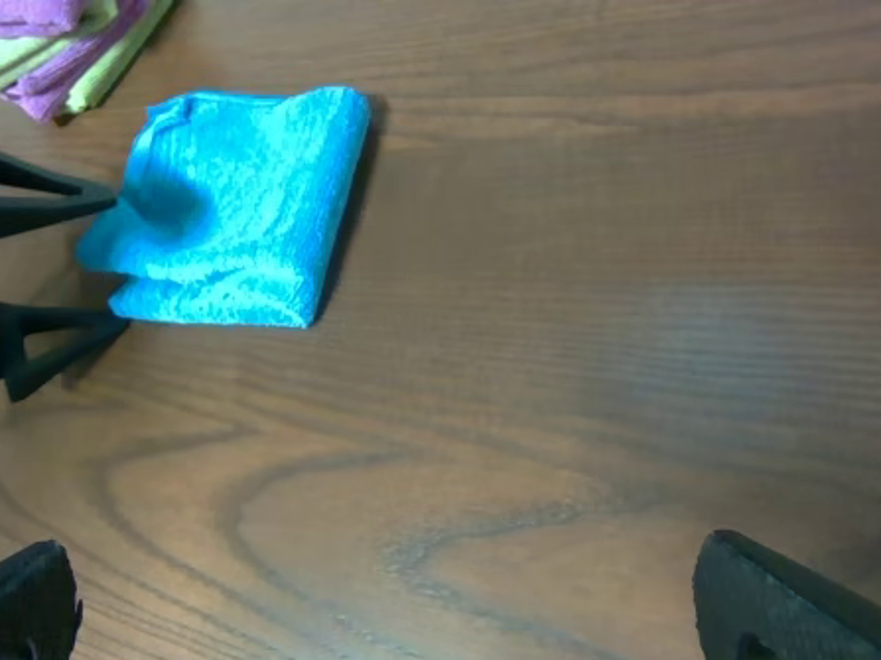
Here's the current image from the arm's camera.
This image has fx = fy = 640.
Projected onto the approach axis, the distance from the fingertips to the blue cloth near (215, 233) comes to 286mm.
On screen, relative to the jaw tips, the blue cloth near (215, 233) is higher.
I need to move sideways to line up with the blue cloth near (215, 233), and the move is 90mm to the left.
